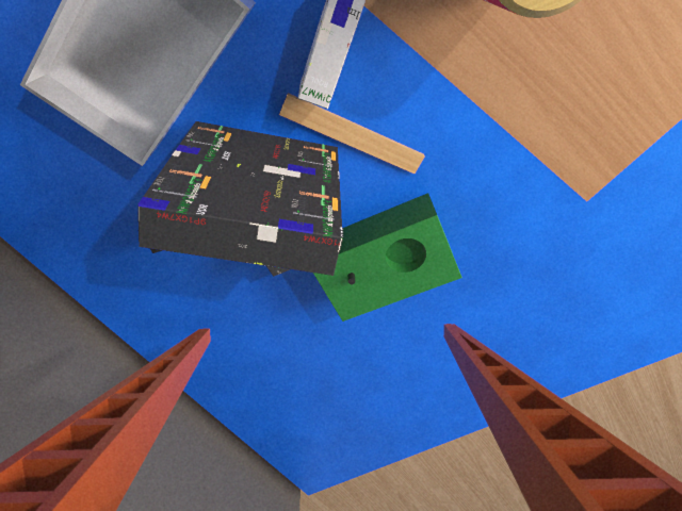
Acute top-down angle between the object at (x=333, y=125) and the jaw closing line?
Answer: 26°
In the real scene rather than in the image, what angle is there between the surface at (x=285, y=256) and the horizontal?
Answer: 0°
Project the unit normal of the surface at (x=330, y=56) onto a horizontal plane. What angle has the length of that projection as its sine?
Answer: 0°
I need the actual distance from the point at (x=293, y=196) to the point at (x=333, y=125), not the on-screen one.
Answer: 4.3in
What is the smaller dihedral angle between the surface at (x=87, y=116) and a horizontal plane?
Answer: 90°
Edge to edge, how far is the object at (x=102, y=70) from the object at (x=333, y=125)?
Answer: 2.3in
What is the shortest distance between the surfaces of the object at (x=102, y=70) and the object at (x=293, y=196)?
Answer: 0.5in
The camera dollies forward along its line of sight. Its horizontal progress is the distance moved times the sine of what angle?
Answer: 33°
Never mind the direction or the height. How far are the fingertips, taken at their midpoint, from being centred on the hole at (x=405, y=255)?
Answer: 5.5in
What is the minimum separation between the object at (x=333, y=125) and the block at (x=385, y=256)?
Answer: 1.0in
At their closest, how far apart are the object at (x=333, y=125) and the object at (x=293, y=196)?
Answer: 0.3in
